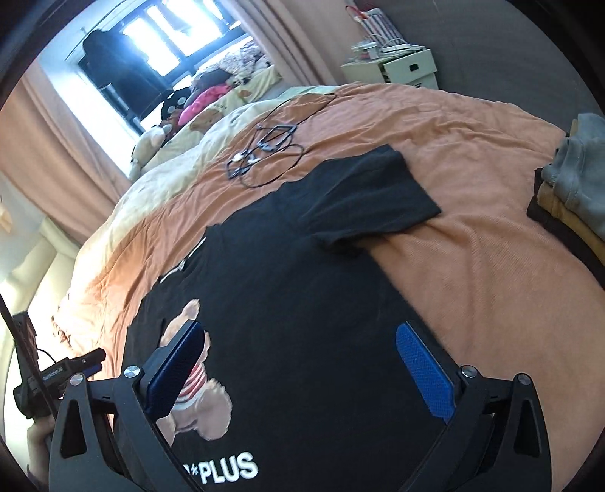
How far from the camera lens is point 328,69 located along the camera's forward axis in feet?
3.396

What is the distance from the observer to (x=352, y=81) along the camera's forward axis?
1.105 m

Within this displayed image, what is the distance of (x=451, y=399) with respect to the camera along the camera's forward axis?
5.7 centimetres

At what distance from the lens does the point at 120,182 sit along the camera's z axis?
3.515 ft

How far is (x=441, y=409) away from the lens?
60 millimetres

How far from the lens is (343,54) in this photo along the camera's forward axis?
3.243 ft

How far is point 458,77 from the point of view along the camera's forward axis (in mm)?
821

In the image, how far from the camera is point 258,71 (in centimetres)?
115.2

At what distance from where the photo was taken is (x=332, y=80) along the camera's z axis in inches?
42.49
